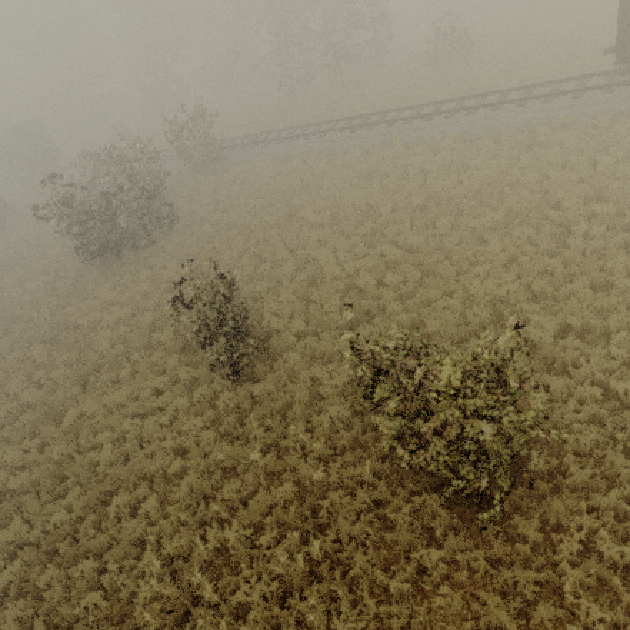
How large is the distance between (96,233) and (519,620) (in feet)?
71.2

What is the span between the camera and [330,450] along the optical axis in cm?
966

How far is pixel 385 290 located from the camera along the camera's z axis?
45.5 feet

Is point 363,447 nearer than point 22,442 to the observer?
Yes

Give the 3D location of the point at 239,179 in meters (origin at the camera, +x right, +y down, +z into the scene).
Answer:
(-4.40, -7.81, 26.30)

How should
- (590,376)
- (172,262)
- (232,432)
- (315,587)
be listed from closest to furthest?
(315,587)
(590,376)
(232,432)
(172,262)

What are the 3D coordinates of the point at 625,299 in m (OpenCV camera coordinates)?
(7.09, -0.35, 10.70)

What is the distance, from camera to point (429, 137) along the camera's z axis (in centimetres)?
2132

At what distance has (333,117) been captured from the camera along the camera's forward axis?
2967cm

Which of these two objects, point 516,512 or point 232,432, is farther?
point 232,432

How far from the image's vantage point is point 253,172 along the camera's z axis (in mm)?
26939

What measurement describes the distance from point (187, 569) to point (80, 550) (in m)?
2.90

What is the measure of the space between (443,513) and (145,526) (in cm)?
642

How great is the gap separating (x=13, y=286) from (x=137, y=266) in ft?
28.7

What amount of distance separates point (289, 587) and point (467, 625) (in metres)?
3.11

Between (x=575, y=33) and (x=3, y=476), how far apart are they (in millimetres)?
33323

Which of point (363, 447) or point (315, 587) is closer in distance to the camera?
point (315, 587)

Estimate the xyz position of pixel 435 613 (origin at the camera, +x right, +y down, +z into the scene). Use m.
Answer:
(1.90, 4.76, 7.31)

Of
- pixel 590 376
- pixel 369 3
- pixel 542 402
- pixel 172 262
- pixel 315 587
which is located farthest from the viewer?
pixel 369 3

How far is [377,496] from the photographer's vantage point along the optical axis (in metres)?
8.92

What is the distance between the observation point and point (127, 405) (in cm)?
1331

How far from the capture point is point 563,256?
496 inches
